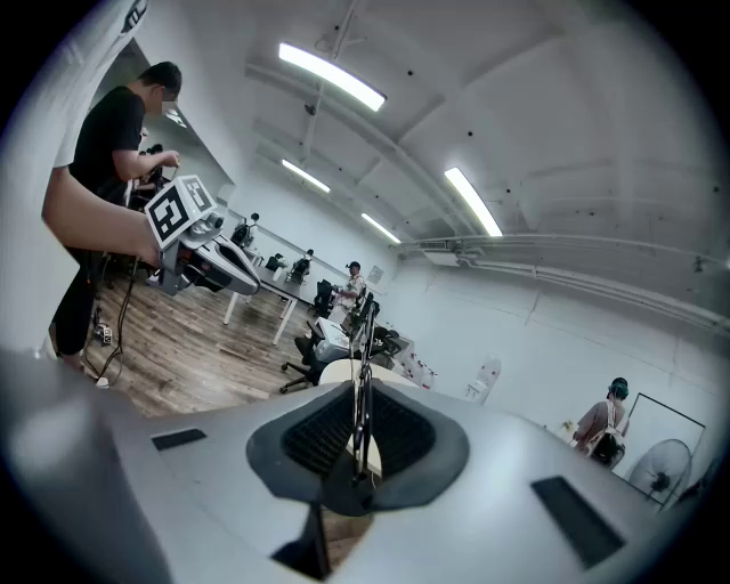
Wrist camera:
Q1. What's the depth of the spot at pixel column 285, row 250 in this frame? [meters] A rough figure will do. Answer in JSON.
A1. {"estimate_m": 4.3}

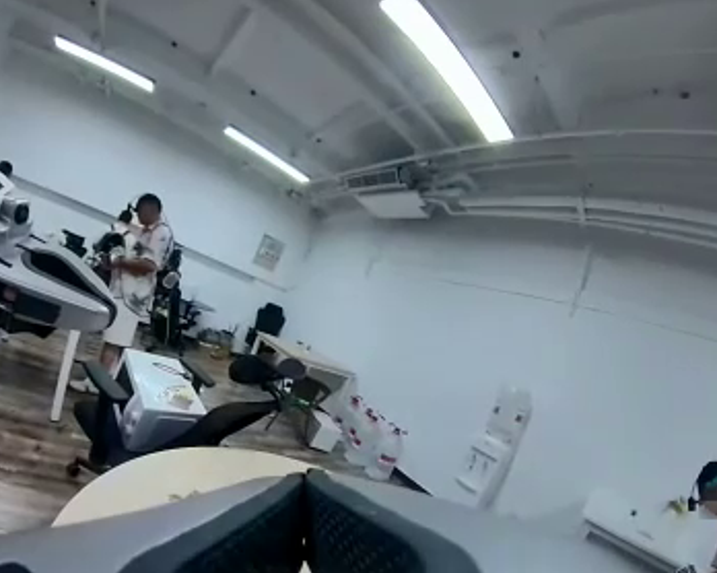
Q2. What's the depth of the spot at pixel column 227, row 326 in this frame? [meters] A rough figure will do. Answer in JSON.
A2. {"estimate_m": 4.6}

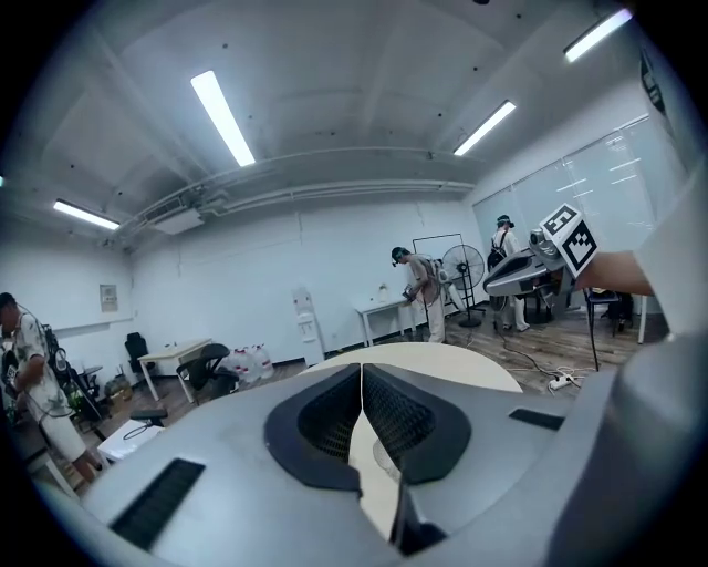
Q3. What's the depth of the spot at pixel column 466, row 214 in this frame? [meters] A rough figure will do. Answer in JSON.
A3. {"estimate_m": 3.4}

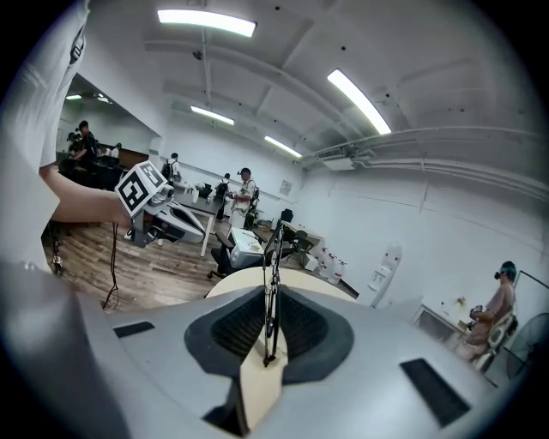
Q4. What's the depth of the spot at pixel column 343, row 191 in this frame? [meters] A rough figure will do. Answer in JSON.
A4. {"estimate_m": 3.3}

